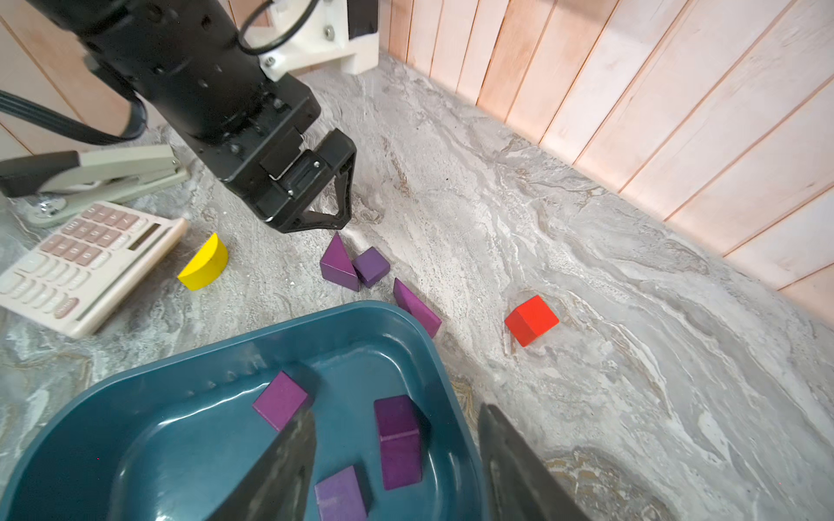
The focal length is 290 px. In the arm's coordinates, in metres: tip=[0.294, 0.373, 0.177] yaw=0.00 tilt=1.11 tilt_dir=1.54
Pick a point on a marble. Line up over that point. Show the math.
Marble: pixel (670, 398)
Going straight down, the gripper lands at: (386, 460)
Error right in the image ≈ 0.263 m
Error up in the image ≈ 0.051 m
Image right, in the arm's axes = (cos(yaw), sin(yaw)) = (cos(0.00), sin(0.00)) = (1.000, 0.000)
Image up, in the arm's axes = (-sin(yaw), cos(yaw)) = (0.000, 1.000)
Move = error right × image right + error up × image up = 0.263 × (1.000, 0.000) + 0.051 × (0.000, 1.000) = (0.263, 0.051) m
New position = tip + move = (0.294, 0.373) + (0.263, 0.051) = (0.557, 0.424) m
Length of the move = √(0.263² + 0.051²) = 0.268 m
Lined up to begin with (within 0.02 m)? 0.268 ≥ 0.02, so no
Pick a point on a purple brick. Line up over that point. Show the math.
Purple brick: pixel (282, 398)
Going straight down, the gripper lands at: (386, 460)
Error right in the image ≈ -0.080 m
Error up in the image ≈ 0.034 m
Image right, in the arm's axes = (cos(yaw), sin(yaw)) = (cos(0.00), sin(0.00)) = (1.000, 0.000)
Image up, in the arm's axes = (-sin(yaw), cos(yaw)) = (0.000, 1.000)
Move = error right × image right + error up × image up = -0.080 × (1.000, 0.000) + 0.034 × (0.000, 1.000) = (-0.080, 0.034) m
New position = tip + move = (0.294, 0.373) + (-0.080, 0.034) = (0.214, 0.407) m
Length of the move = √((-0.080)² + 0.034²) = 0.087 m
Lined up to begin with (within 0.02 m)? 0.087 ≥ 0.02, so no
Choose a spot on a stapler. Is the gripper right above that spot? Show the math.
Stapler: pixel (59, 181)
Going straight down, the gripper lands at: (386, 460)
Error right in the image ≈ -0.353 m
Error up in the image ≈ 0.220 m
Image right, in the arm's axes = (cos(yaw), sin(yaw)) = (cos(0.00), sin(0.00)) = (1.000, 0.000)
Image up, in the arm's axes = (-sin(yaw), cos(yaw)) = (0.000, 1.000)
Move = error right × image right + error up × image up = -0.353 × (1.000, 0.000) + 0.220 × (0.000, 1.000) = (-0.353, 0.220) m
New position = tip + move = (0.294, 0.373) + (-0.353, 0.220) = (-0.059, 0.593) m
Length of the move = √((-0.353)² + 0.220²) = 0.416 m
Lined up (within 0.02 m)? 0.416 ≥ 0.02, so no
